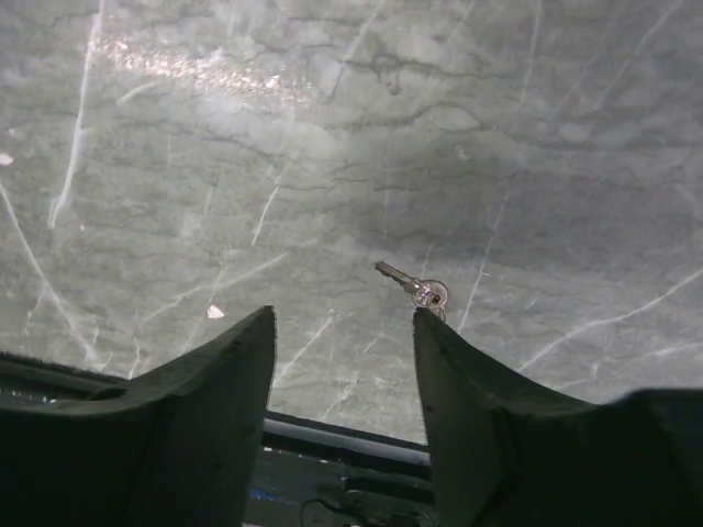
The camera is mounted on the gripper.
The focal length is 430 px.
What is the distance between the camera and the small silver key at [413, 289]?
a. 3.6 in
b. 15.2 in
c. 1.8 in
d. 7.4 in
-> d.
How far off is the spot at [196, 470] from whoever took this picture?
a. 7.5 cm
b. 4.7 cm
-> a.
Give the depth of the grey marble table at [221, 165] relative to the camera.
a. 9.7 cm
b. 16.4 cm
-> b.
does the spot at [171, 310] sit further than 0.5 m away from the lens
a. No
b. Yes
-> a.
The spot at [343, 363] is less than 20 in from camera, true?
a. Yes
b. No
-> a.
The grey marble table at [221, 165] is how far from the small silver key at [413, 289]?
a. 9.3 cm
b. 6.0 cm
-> a.
